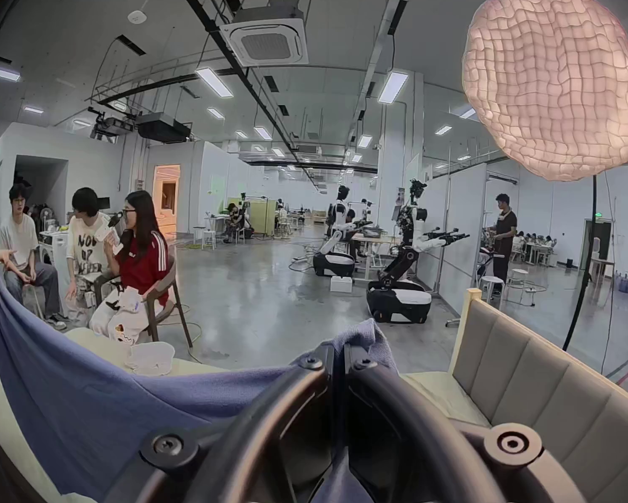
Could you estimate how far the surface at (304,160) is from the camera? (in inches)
roughly 292.7 inches

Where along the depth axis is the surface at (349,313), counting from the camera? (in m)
roughly 2.648 metres

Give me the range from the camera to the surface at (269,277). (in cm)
roughly 392.3 centimetres

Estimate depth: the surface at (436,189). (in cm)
roughly 325.2 centimetres

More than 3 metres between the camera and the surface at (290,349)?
no

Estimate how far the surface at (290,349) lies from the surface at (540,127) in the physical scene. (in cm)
roughly 214.6 centimetres

